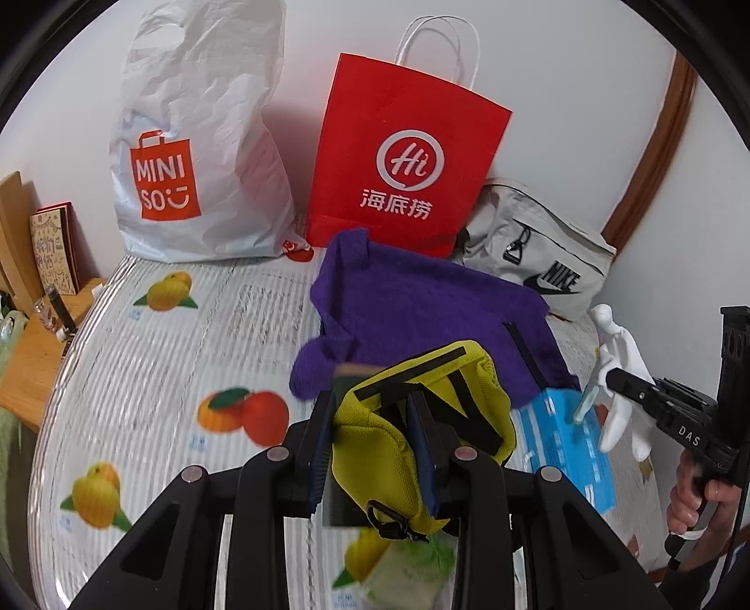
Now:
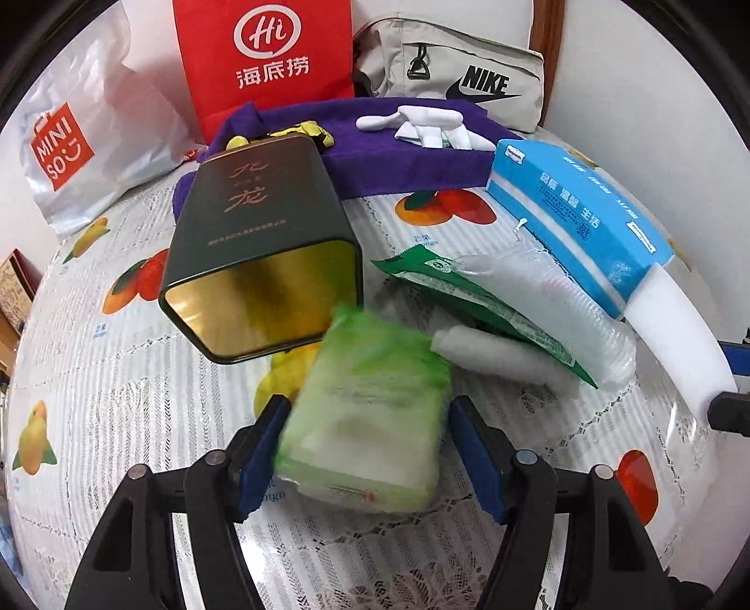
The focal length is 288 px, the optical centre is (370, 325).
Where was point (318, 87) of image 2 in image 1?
[427, 235]
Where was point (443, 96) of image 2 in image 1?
[521, 282]
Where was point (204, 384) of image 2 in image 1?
[312, 536]
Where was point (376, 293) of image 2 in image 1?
hidden
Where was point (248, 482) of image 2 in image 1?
on the gripper
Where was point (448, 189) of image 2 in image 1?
hidden
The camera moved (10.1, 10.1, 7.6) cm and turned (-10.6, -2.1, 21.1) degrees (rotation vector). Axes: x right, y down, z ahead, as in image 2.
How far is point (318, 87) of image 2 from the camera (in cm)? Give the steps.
Same point in image 1: (427, 235)
Lens distortion: too large to triangulate
Depth ≈ 29.0 cm
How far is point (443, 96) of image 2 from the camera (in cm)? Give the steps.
Same point in image 1: (521, 282)
Lens distortion: too large to triangulate
Depth ≈ 31.6 cm
